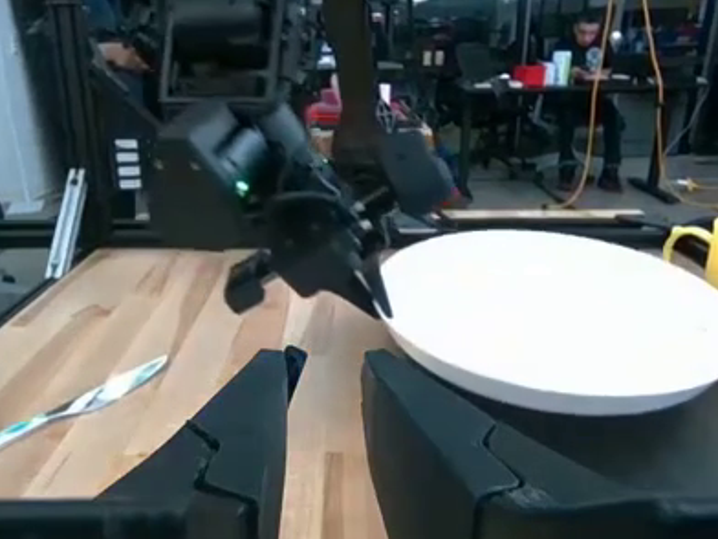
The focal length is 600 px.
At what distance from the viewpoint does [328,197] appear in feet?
1.146

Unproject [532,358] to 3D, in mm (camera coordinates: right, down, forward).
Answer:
(123, 64, 446)

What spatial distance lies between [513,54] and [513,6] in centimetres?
27.1

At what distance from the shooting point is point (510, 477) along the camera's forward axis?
0.065m

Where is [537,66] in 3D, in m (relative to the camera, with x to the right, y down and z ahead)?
(1.002, -1.151, 3.561)

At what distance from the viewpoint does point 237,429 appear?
7.1cm

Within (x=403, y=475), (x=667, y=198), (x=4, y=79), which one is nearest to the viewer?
(x=403, y=475)

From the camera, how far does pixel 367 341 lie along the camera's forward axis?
518mm

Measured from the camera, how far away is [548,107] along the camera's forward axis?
12.488 feet

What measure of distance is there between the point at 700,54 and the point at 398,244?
3.836 metres

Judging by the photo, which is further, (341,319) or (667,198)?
(667,198)

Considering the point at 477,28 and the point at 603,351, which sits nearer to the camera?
the point at 603,351

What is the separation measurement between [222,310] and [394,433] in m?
0.508

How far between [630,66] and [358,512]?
158.51 inches

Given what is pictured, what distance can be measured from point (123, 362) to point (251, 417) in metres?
0.441

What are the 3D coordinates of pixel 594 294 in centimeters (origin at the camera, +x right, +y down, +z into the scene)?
(18.6, 2.0, 50.3)

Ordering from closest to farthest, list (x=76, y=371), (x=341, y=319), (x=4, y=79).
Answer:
(x=76, y=371)
(x=341, y=319)
(x=4, y=79)

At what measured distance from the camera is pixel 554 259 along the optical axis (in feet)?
1.732

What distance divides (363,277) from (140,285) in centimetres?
35.2

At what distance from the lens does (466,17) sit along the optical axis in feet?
12.335

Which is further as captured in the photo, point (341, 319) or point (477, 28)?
point (477, 28)

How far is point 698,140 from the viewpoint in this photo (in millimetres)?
4180

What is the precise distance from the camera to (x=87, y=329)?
20.75 inches
